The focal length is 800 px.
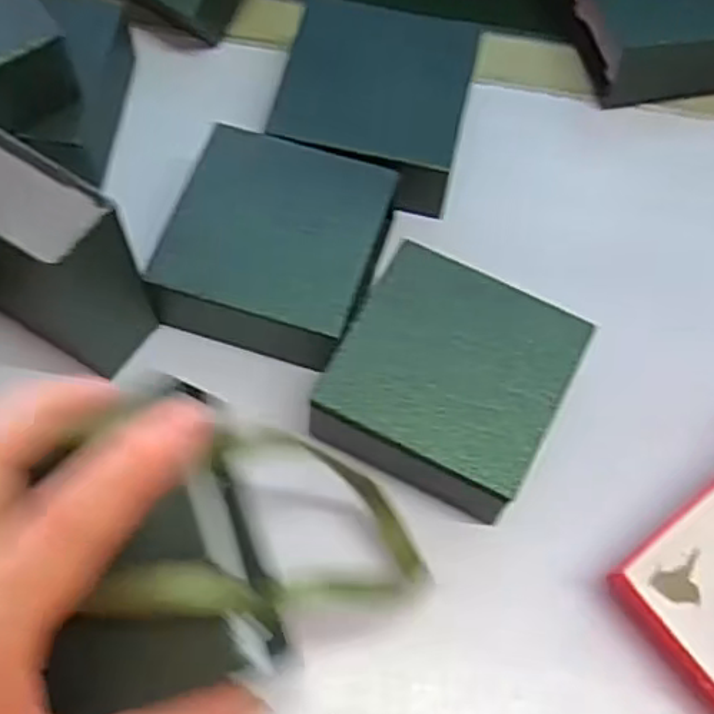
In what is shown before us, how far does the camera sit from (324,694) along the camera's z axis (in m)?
0.306

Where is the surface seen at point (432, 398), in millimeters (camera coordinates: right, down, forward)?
(31, 17, 327)

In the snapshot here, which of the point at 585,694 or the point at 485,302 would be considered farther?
the point at 485,302

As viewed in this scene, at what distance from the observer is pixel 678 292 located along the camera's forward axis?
527 millimetres

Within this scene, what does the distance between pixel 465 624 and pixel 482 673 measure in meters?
0.020

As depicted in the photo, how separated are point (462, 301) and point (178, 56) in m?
0.224

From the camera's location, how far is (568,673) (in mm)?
317

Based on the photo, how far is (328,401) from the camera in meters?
0.326

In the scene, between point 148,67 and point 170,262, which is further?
point 148,67

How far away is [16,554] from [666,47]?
392 mm

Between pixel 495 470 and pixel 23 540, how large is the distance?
183 mm

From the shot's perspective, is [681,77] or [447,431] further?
[681,77]

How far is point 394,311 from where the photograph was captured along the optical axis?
13.58 inches

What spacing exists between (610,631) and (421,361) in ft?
0.452

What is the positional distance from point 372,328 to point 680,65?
233mm

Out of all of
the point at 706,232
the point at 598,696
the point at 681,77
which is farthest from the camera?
the point at 706,232

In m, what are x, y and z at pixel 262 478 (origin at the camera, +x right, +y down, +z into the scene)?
(-0.039, 0.051, 0.329)

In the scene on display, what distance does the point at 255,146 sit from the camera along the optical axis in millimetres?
391

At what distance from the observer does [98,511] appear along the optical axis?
203 mm

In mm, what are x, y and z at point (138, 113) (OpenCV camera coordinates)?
(-114, -125, 437)

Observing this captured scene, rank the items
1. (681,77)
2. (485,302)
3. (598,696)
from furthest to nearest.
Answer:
(681,77) → (485,302) → (598,696)

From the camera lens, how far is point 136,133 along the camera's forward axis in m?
0.433

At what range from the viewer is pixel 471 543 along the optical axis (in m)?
0.338
